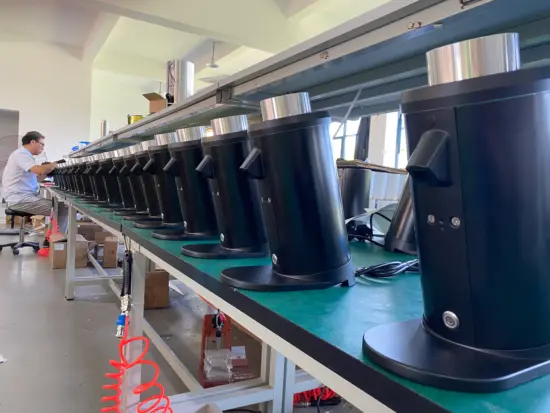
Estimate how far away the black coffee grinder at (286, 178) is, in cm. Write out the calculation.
Edge pixels: (286, 94), (286, 290)
True span ≈ 28.5 cm
Span in the image = 290 − 94 = 196 px
Focal length ≈ 430 px
Distance = focal length × true span ÷ span in the image = 430 × 28.5 ÷ 196 = 62.5 cm
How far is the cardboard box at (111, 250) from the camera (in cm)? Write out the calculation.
Edge pixels: (111, 236), (109, 268)
True span ≈ 29.6 cm
Span in the image = √((111 − 109)² + (268 − 236)²) = 32 px
Distance = focal length × true span ÷ span in the image = 430 × 29.6 ÷ 32 = 397.8 cm
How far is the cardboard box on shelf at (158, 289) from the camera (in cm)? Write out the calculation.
Edge pixels: (157, 270), (157, 308)
True span ≈ 26.5 cm
Span in the image = 308 − 270 = 38 px
Distance = focal length × true span ÷ span in the image = 430 × 26.5 ÷ 38 = 299.9 cm
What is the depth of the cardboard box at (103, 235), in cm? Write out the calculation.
Edge pixels: (95, 242), (108, 232)
True span ≈ 18.1 cm
Span in the image = √((108 − 95)² + (242 − 232)²) = 16 px
Distance = focal length × true span ÷ span in the image = 430 × 18.1 ÷ 16 = 486.4 cm
